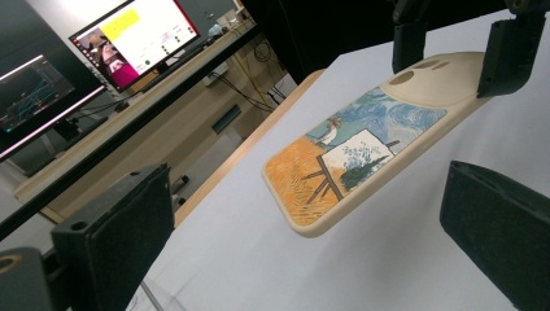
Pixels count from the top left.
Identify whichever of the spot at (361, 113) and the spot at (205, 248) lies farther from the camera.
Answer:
The spot at (205, 248)
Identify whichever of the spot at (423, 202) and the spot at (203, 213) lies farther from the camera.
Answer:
The spot at (203, 213)
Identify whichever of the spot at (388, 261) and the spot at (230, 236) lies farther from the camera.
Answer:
The spot at (230, 236)
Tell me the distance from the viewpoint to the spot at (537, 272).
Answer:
2.4 inches
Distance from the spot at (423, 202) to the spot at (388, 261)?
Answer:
2.4 inches
